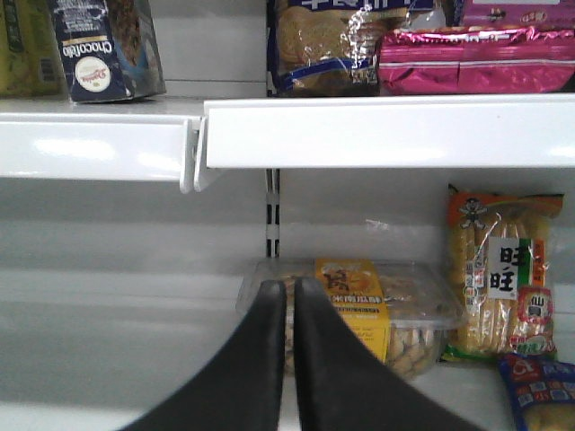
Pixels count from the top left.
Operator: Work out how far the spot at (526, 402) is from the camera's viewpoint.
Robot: 0.416 meters.
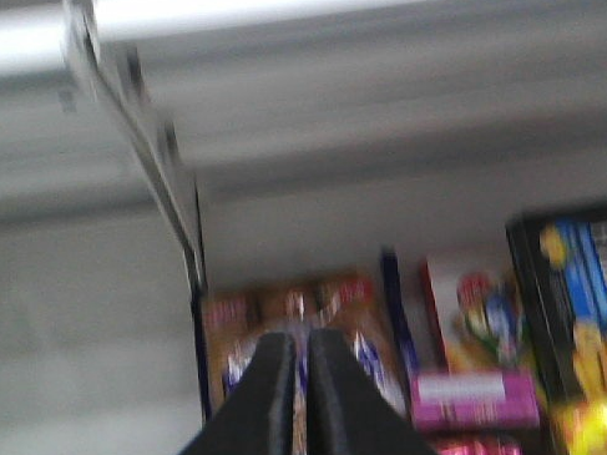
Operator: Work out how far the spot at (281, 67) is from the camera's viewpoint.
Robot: 0.377 meters.
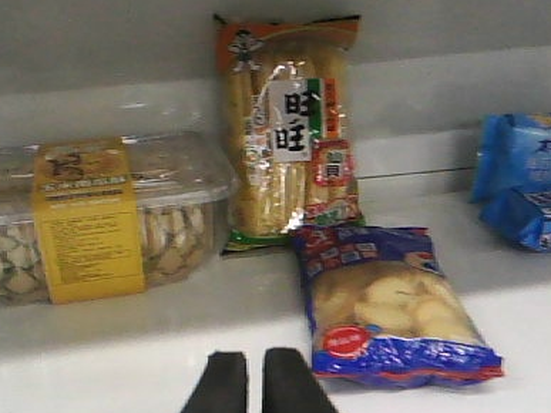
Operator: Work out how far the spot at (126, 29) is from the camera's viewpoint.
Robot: 0.613 meters.
